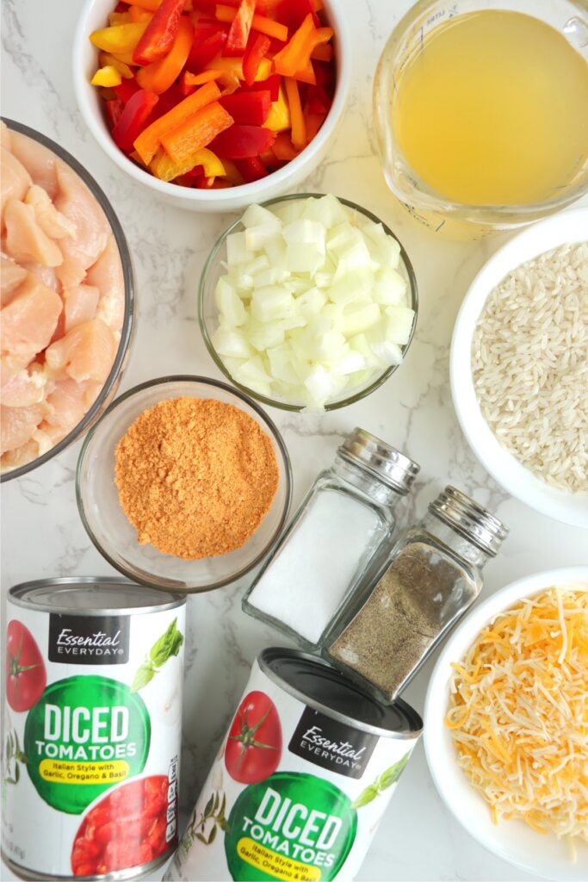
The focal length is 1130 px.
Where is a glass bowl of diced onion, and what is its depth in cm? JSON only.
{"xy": [307, 302], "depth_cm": 46.4}
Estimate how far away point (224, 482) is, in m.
0.487
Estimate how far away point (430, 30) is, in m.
0.455
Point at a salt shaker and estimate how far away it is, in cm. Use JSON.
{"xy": [332, 538], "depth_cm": 48.7}
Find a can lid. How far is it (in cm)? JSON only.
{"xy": [93, 595], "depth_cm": 49.1}
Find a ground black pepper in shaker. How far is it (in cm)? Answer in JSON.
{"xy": [417, 594], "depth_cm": 47.5}
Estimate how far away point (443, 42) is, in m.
0.455
